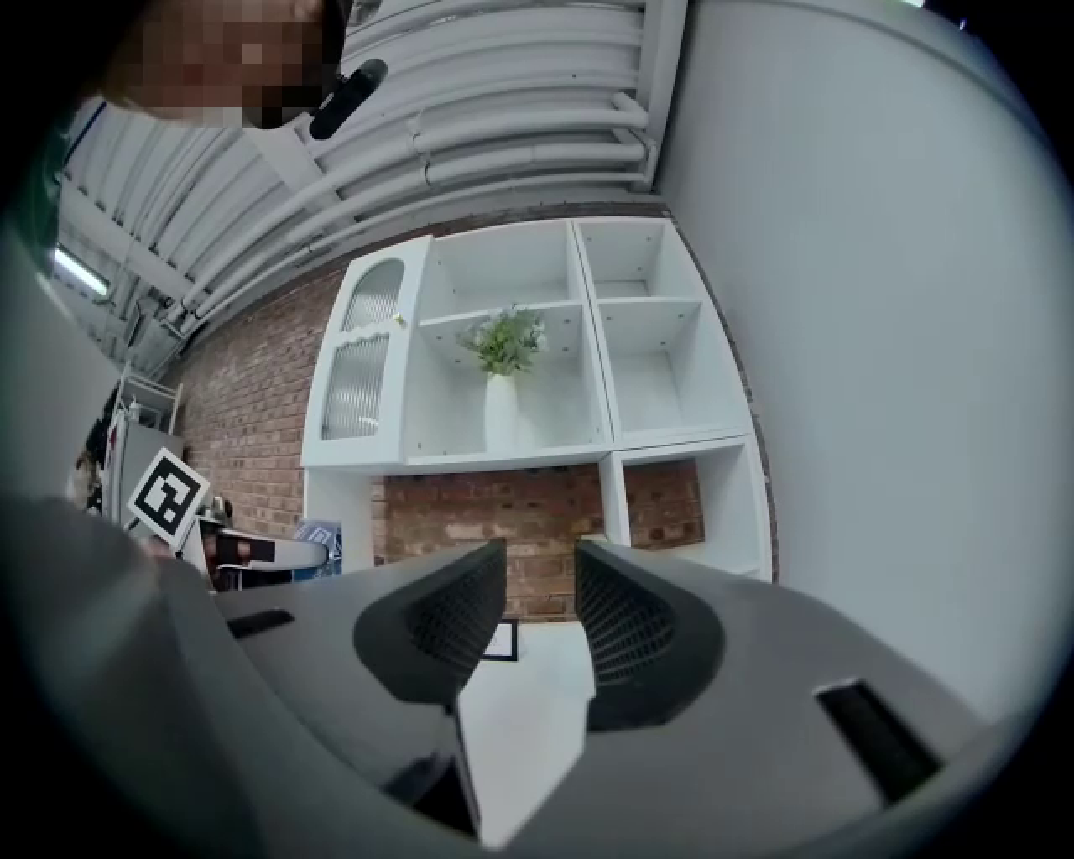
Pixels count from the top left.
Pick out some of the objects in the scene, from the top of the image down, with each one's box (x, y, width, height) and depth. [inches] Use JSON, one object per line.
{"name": "white wall cabinet", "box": [302, 218, 468, 359], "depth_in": 29.8}
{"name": "green plant", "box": [456, 305, 91, 71], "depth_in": 20.7}
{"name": "white vase", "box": [485, 374, 34, 79], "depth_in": 21.7}

